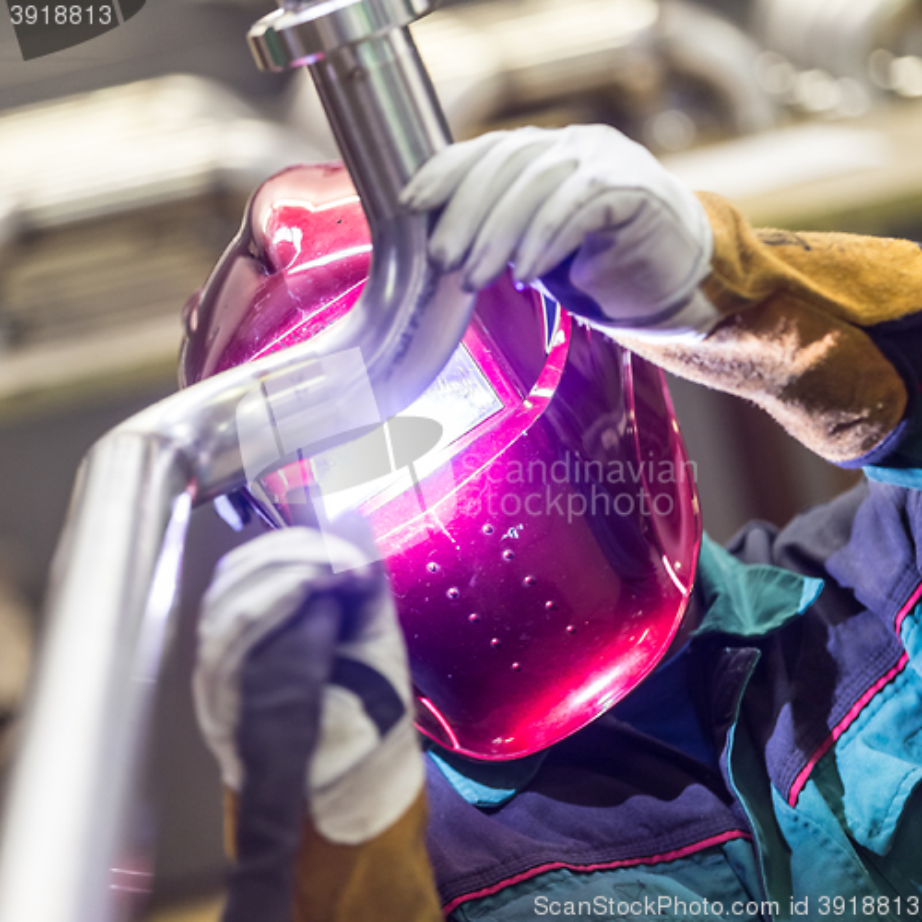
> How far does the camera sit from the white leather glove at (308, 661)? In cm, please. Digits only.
54.6
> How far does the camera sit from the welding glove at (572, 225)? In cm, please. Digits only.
67.5
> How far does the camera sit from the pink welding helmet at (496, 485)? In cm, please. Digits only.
84.2
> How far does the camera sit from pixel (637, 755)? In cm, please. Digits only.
87.8
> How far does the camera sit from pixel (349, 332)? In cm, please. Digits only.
64.6
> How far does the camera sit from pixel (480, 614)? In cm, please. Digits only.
84.5
